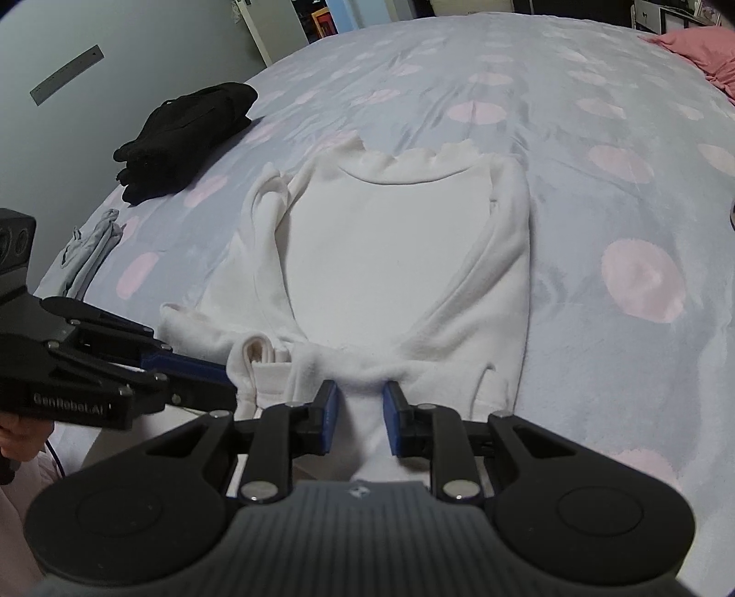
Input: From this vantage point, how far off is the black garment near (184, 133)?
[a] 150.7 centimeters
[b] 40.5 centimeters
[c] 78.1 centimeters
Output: [b]
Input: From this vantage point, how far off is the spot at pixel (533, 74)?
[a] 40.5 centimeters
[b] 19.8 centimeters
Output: [a]
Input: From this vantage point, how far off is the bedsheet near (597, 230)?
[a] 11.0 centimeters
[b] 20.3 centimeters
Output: [b]
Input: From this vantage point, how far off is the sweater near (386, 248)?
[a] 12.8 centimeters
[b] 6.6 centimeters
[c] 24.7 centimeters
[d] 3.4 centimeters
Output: [c]
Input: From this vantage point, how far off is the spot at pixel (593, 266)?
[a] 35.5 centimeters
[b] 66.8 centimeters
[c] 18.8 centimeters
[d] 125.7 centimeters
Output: [c]
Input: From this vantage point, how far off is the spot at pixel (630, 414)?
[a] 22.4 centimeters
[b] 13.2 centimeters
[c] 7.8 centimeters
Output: [b]
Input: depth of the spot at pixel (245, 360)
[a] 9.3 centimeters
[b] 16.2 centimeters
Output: [b]
